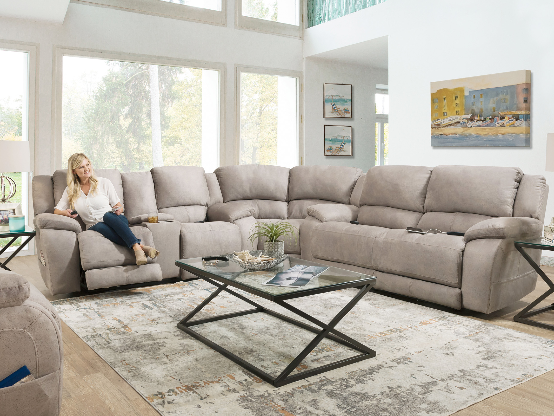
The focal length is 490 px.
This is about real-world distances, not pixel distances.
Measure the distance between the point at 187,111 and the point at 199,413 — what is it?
5391 mm

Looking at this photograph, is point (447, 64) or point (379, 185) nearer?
point (379, 185)

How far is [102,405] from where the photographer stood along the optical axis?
81.0 inches

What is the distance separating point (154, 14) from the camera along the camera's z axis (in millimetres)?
6405

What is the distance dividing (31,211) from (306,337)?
4325 mm

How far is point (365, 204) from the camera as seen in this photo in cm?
463

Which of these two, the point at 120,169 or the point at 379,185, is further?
the point at 120,169

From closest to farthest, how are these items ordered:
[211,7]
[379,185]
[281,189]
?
[379,185] < [281,189] < [211,7]

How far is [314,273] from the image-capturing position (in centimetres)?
264

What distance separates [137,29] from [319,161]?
3318mm

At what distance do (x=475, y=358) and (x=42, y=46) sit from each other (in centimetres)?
558

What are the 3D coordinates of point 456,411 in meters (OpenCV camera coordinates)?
(0.73, 0.83, 1.97)

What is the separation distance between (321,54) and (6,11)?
4.21 meters

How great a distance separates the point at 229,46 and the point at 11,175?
3.38 m

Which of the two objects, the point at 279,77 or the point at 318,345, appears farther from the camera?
the point at 279,77

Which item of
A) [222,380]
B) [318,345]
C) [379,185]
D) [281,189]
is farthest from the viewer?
[281,189]

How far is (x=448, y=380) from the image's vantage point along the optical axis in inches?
89.1

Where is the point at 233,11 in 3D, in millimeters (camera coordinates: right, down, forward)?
(-629, -2841, 7024)

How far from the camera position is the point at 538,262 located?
3.48 meters

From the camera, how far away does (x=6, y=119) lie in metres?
5.61

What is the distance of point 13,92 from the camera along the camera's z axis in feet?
18.5

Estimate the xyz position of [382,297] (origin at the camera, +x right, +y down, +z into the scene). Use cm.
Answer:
(81, 69, 374)

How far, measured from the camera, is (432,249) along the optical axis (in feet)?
11.1
